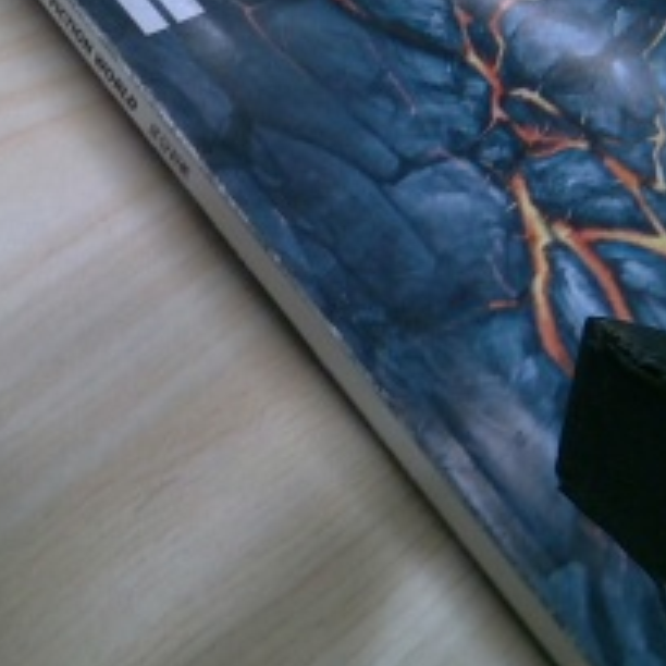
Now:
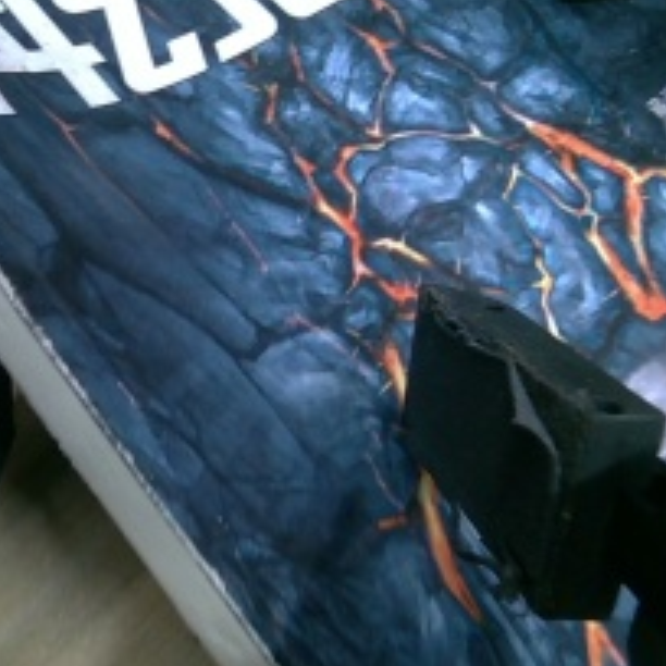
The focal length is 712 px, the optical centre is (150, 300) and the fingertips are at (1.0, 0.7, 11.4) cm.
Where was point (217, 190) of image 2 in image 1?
[377, 44]
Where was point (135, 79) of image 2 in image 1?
out of view
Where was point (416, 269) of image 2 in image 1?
[546, 117]
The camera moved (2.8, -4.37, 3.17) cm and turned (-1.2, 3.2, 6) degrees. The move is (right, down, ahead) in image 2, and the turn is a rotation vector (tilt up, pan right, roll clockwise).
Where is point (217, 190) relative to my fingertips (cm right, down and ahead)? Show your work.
Same point in image 1: (377, 44)
Lens distortion: small
Corrected for the turn = (377, 44) rotated by (1.2, -3.2, -6) degrees = (307, 11)
Disparity in y = 11 - 190 = -179 px
Pixels from centre = 11 - 300 = -289 px
Depth = (focal length * move down - pixels from centre * move ahead) / disparity = (712 * (-4.37) - (-289) * 3.17) / (-179) = (-3111.44 - (-916.13)) / (-179) = -2195.31 / (-179) = 12.3 cm
Right of the camera = (x - centre x) * depth / focal length = (217 - 150) * 12.3 / 712 = 1.2 cm
Down from the camera = (y - centre y) * depth / focal length = (190 - 300) * 12.3 / 712 = -1.9 cm
Offset = (right, down, depth) - fingertips = (1.2, -1.9, 12.3) - (1.0, 0.7, 11.4) = (0.2, -2.6, 0.9) cm
Between the fingers? no
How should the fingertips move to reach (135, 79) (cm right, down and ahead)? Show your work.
Same point in image 1: out of view, so can't triangulate
Depth by eye: about 12.8 cm
Right of the camera = (x - centre x) * depth / focal length = (135 - 150) * 12.8 / 712 = -0.3 cm
Down from the camera = (y - centre y) * depth / focal length = (79 - 300) * 12.8 / 712 = -4.0 cm
Offset = (right, down, depth) - fingertips = (-0.3, -4.0, 12.8) - (1.0, 0.7, 11.4) = (-1.3, -4.7, 1.4) cm
Between the fingers? no
